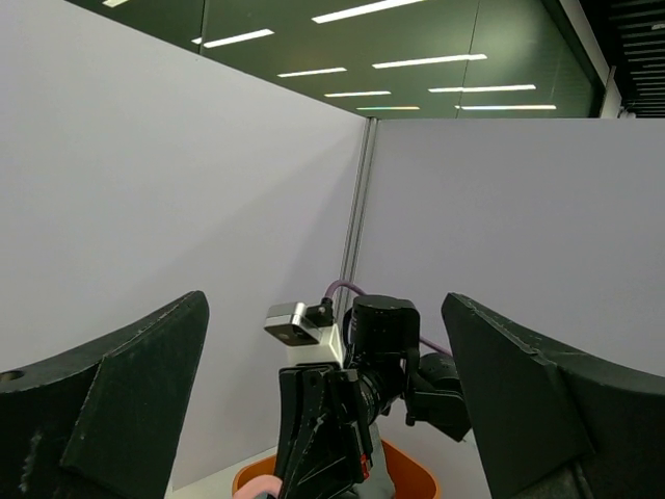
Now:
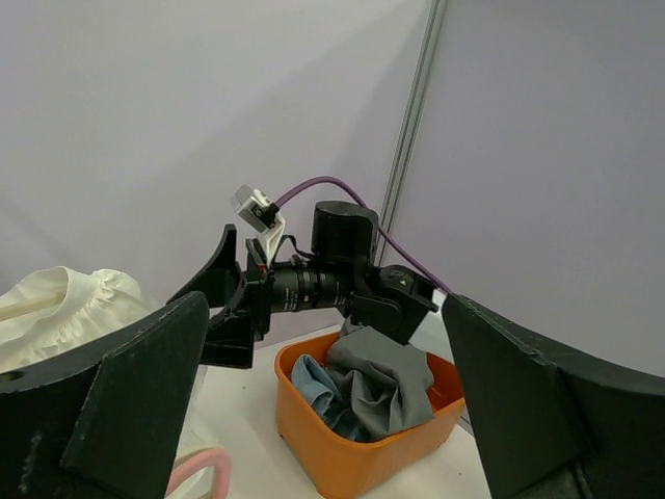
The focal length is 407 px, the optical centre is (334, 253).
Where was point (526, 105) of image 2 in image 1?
[447, 223]
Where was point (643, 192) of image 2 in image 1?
[551, 294]
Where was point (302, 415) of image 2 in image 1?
out of view
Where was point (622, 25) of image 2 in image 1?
[509, 164]
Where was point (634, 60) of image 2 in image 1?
[522, 190]
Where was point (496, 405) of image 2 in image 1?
on the gripper
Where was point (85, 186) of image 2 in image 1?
[43, 319]
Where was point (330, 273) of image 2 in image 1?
moved
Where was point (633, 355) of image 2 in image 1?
hidden
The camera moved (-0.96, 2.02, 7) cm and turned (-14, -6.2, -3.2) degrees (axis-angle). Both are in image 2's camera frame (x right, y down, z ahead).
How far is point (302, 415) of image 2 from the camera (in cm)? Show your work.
Match in image 1: out of view, so can't triangulate
Depth ≈ 68.4 cm
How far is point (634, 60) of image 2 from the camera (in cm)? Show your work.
Match in image 1: (522, 190)
Lens distortion: small
Without the rotation = (522, 190) rotated by (14, 6.2, 3.2) degrees = (601, 88)
Parallax in x = 601 − 634 = -33 px
Pixels from centre = 601 − 334 = 267 px
Depth = (focal length × move right − pixels from centre × move ahead) / parallax = (407 × (-0.96) − 267 × 7) / (-33) = (-390.72 − 1869) / (-33) = -2259.72 / (-33) = 68.5 cm
